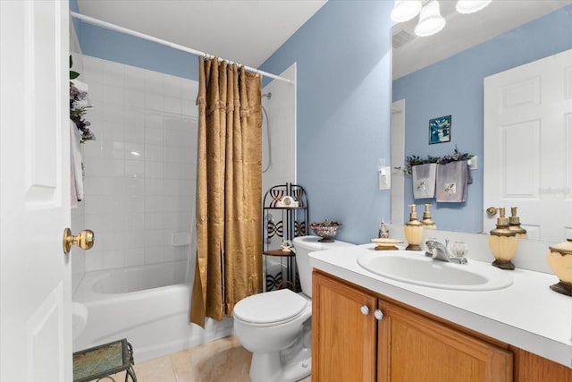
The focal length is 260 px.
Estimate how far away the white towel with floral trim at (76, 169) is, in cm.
110.2
